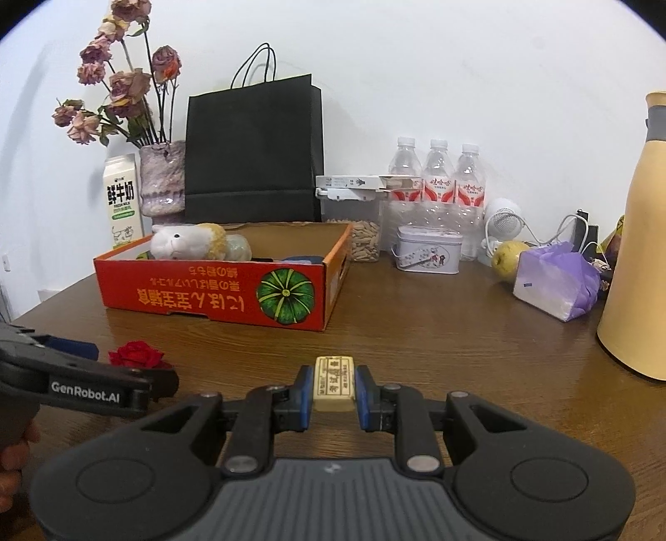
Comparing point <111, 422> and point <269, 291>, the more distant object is point <269, 291>.
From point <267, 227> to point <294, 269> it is 0.250 m.
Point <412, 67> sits 0.458 m from the camera.
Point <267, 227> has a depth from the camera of 0.500 m.
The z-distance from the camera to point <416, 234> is 0.463 m.
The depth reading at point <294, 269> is 0.280 m.
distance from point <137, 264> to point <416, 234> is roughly 0.395 m
